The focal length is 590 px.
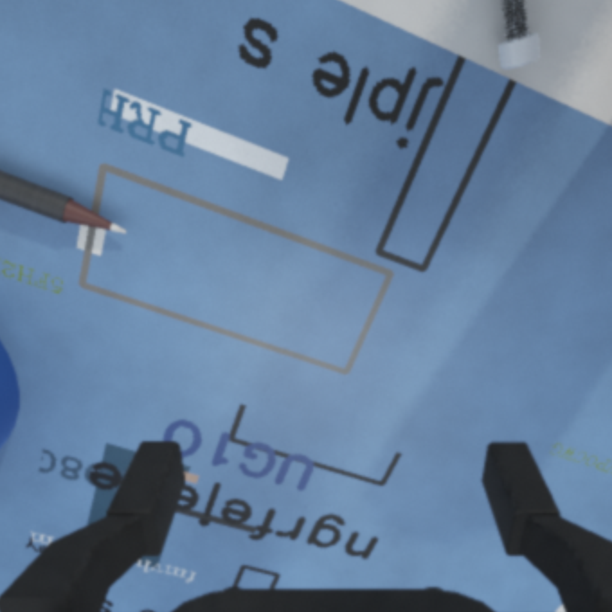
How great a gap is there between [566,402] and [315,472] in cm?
12.0

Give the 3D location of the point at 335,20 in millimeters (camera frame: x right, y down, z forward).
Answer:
(10, -91, 203)

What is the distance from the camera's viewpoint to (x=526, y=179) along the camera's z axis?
21.9 cm

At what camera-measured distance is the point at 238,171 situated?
222mm

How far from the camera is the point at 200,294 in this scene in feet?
0.790

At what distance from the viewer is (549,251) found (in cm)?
22.9

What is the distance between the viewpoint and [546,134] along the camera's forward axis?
21.3cm

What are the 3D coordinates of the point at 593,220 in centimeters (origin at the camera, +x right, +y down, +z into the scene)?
(10.9, -3.2, 22.4)

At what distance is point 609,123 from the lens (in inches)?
8.31

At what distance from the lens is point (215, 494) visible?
0.281 m

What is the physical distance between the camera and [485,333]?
24.3 cm

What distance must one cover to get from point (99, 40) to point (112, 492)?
19.3cm

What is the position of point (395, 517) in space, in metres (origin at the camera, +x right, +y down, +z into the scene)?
(0.045, 0.106, 0.283)

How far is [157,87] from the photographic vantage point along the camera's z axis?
0.213 meters

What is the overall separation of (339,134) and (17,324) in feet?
0.494
